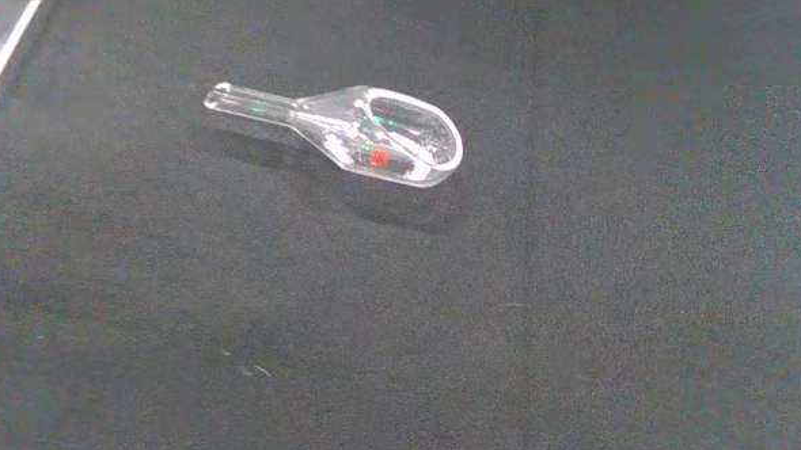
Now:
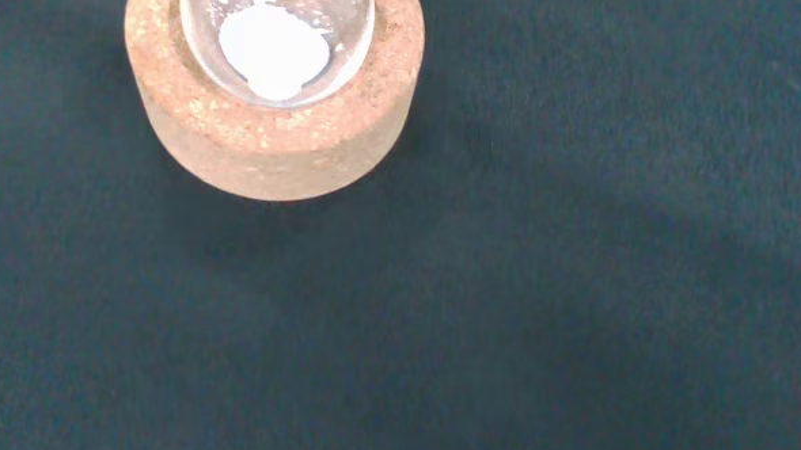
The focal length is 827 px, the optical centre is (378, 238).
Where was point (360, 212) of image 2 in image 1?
out of view
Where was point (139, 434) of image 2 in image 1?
out of view
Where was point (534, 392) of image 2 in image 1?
out of view
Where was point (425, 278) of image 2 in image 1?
out of view
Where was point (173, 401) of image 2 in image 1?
out of view
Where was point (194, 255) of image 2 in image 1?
out of view
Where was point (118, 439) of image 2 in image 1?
out of view
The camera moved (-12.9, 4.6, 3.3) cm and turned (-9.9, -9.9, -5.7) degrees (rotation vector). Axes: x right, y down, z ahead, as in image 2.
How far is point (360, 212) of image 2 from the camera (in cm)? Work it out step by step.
In image 1: out of view, so can't triangulate
Estimated depth ~ 23.6 cm
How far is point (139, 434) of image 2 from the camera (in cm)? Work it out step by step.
In image 1: out of view, so can't triangulate
Estimated depth ~ 20.8 cm
